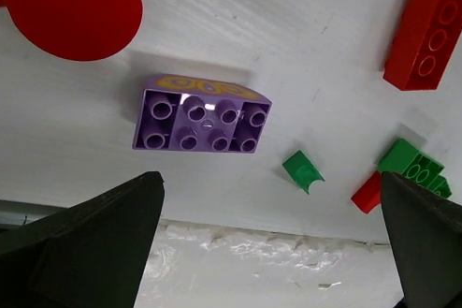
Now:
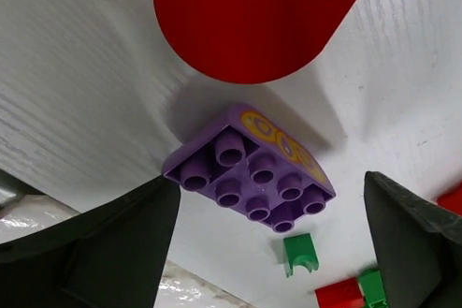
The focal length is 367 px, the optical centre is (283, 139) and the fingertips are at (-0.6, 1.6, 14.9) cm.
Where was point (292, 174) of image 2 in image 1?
[221, 102]
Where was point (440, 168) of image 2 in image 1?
[362, 41]
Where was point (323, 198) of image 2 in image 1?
[260, 108]
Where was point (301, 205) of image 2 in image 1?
[250, 123]
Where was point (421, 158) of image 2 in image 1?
[336, 42]
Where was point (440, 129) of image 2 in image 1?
[328, 11]
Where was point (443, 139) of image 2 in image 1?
[339, 17]
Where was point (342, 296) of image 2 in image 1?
[373, 191]
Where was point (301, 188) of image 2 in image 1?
[236, 109]
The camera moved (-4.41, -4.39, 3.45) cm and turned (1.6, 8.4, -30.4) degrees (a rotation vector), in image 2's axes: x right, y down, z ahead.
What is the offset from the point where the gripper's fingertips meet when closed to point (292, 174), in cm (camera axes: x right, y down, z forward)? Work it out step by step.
Match in image 1: (221, 102)
Lens distortion: small
With the camera's turn undone = (221, 102) rotated by (-1.6, -8.4, 30.4) degrees = (193, 70)
Parallax in y = 70 − 174 = -104 px
Pixels from centre = 70 − 139 = -69 px
Depth = (focal length × move down − pixels from centre × move ahead) ÷ parallax = (367 × (-4.39) − (-69) × 3.45) ÷ (-104) = (-1611.13 − (-238.05)) ÷ (-104) = -1373.08 ÷ (-104) = 13.2 cm
Right of the camera = (x − centre x) × depth ÷ focal length = (292 − 283) × 13.2 ÷ 367 = 0.3 cm
Down from the camera = (y − centre y) × depth ÷ focal length = (174 − 139) × 13.2 ÷ 367 = 1.3 cm
Offset = (right, down, depth) − fingertips = (0.3, 1.3, 13.2) − (-0.6, 1.6, 14.9) = (0.9, -0.3, -1.7) cm
If I closed now, would that point be between the fingertips? maybe
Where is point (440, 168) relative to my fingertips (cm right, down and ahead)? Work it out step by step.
Match in image 1: (362, 41)
Lens distortion: small
With the camera's turn undone = (362, 41) rotated by (-1.6, -8.4, 30.4) degrees = (344, 92)
Parallax in x = 344 − 440 = -96 px
Pixels from centre = 344 − 283 = 61 px
Depth = (focal length × move right − pixels from centre × move ahead) ÷ parallax = (367 × (-4.41) − 61 × 3.45) ÷ (-96) = (-1618.47 − 210.45) ÷ (-96) = -1828.92 ÷ (-96) = 19.1 cm
Right of the camera ≈ 8.3 cm
Down from the camera ≈ 1.6 cm
Offset = (right, down, depth) − fingertips = (8.3, 1.6, 19.1) − (-0.6, 1.6, 14.9) = (8.9, 0.0, 4.2) cm
If I closed now, would that point be between the fingertips? no
